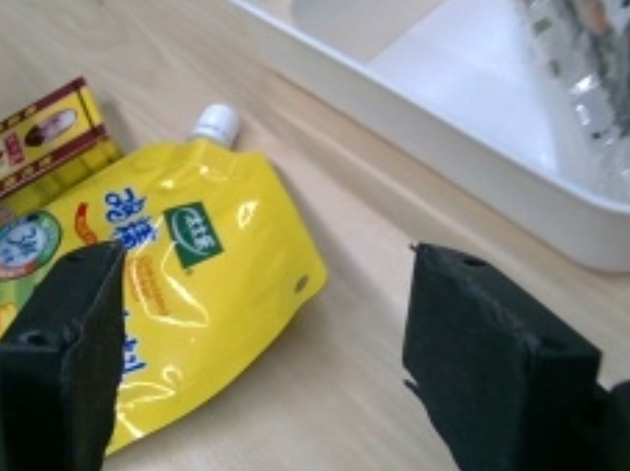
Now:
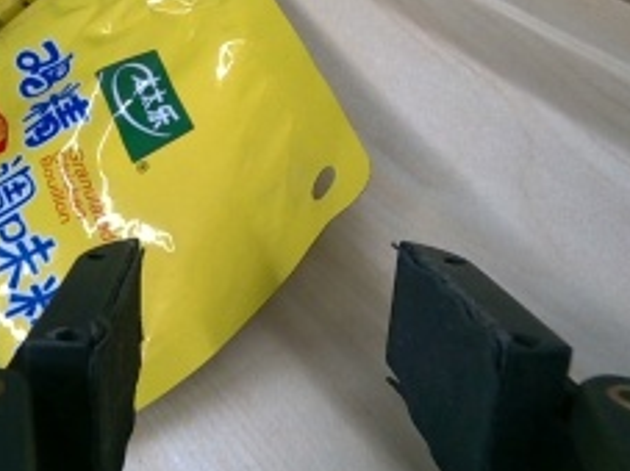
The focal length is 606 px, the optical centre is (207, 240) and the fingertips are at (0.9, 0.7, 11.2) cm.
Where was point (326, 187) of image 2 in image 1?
[302, 286]
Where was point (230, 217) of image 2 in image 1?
[244, 304]
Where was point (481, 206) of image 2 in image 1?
[395, 311]
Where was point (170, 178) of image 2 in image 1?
[207, 280]
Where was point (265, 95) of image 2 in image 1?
[270, 235]
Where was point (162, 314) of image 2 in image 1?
[195, 363]
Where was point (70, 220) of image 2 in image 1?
[140, 301]
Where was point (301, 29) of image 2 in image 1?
[294, 198]
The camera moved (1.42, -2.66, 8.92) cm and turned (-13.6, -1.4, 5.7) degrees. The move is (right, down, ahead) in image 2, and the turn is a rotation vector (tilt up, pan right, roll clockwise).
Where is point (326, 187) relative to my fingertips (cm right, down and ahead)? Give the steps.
Same point in image 1: (302, 286)
Lens distortion: small
Without the rotation = (302, 286) rotated by (13.6, 1.4, -5.7) degrees = (315, 131)
Disparity in y = 131 − 187 = -56 px
Pixels from centre = 131 − 240 = -109 px
Depth = (focal length × move down − pixels from centre × move ahead) / disparity = (606 × (-2.66) − (-109) × 8.92) / (-56) = (-1611.96 − (-972.28)) / (-56) = -639.68 / (-56) = 11.4 cm
Right of the camera = (x − centre x) × depth / focal length = (326 − 207) × 11.4 / 606 = 2.2 cm
Down from the camera = (y − centre y) × depth / focal length = (187 − 240) × 11.4 / 606 = -1.0 cm
From the fingertips = (right, down, depth) − fingertips = (2.2, -1.0, 11.4) − (0.9, 0.7, 11.2) = (1.3, -1.7, 0.2) cm
Would the fingertips close on that exact spot? maybe
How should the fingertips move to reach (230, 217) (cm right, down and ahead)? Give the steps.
Same point in image 1: (244, 304)
Lens distortion: small
Without the rotation = (244, 304) rotated by (13.6, 1.4, -5.7) degrees = (258, 155)
Disparity in y = 155 − 217 = -62 px
Pixels from centre = 155 − 240 = -85 px
Depth = (focal length × move down − pixels from centre × move ahead) / disparity = (606 × (-2.66) − (-85) × 8.92) / (-62) = (-1611.96 − (-758.2)) / (-62) = -853.76 / (-62) = 13.8 cm
Right of the camera = (x − centre x) × depth / focal length = (230 − 207) × 13.8 / 606 = 0.5 cm
Down from the camera = (y − centre y) × depth / focal length = (217 − 240) × 13.8 / 606 = -0.5 cm
From the fingertips = (right, down, depth) − fingertips = (0.5, -0.5, 13.8) − (0.9, 0.7, 11.2) = (-0.4, -1.2, 2.6) cm
Would the fingertips close on that exact spot? no
